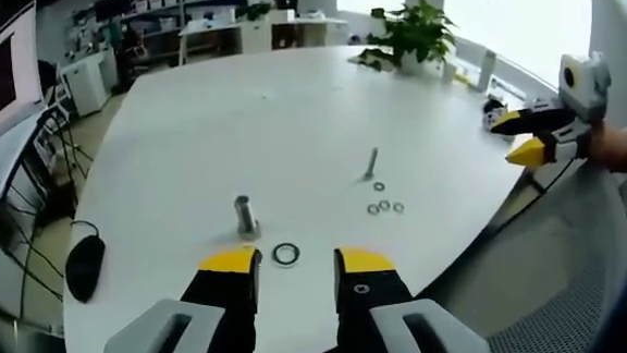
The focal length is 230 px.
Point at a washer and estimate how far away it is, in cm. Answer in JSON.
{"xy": [286, 254], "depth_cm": 26.6}
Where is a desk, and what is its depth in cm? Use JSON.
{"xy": [256, 117], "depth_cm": 54.2}
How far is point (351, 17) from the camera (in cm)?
341.5
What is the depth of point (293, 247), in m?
0.274
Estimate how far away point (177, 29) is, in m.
3.959
